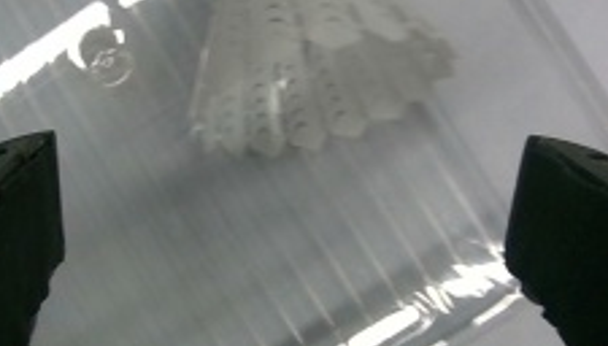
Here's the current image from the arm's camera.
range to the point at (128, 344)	17.4 centimetres
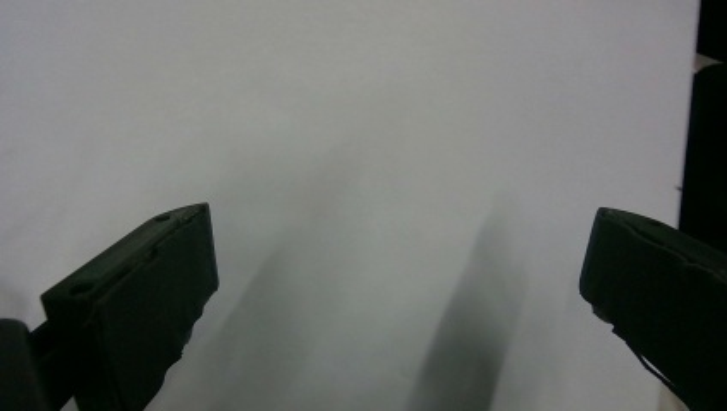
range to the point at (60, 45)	13.6 centimetres
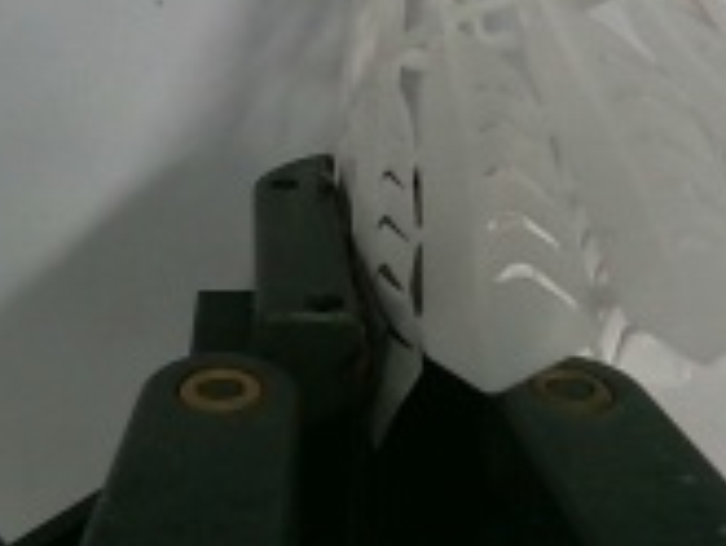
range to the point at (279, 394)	7.5 centimetres
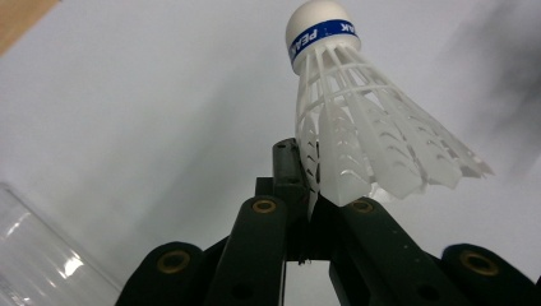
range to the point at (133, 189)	23.6 centimetres
